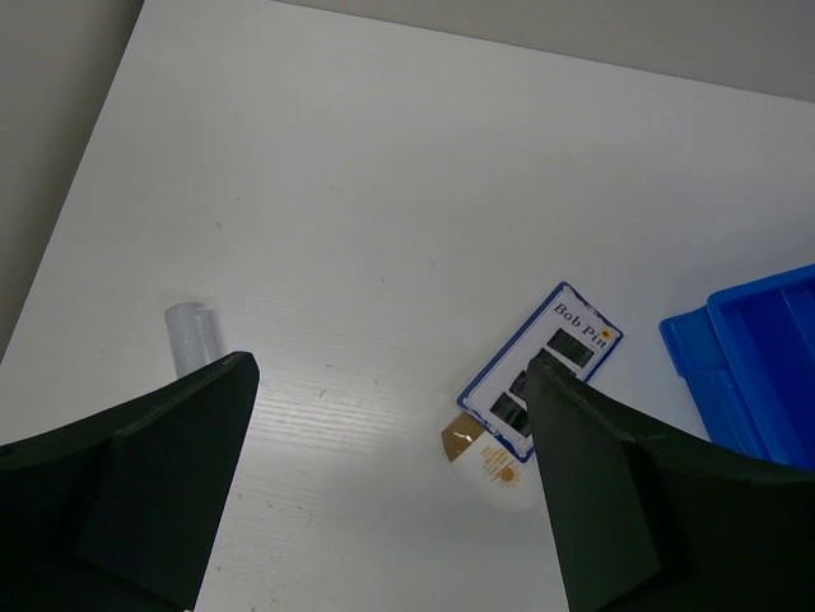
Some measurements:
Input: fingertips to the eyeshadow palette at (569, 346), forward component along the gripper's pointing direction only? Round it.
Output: The eyeshadow palette at (569, 346): 19 cm.
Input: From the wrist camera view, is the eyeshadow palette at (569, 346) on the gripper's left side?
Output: No
